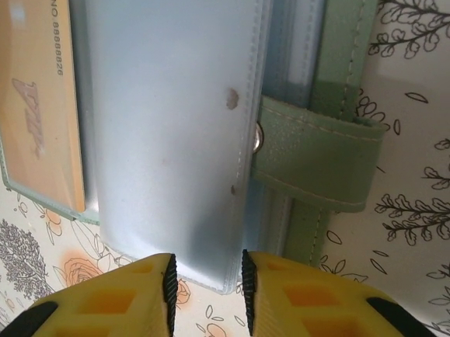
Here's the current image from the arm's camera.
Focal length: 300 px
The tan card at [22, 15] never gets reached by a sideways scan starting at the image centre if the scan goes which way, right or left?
right
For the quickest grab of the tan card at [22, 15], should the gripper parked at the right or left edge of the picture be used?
left
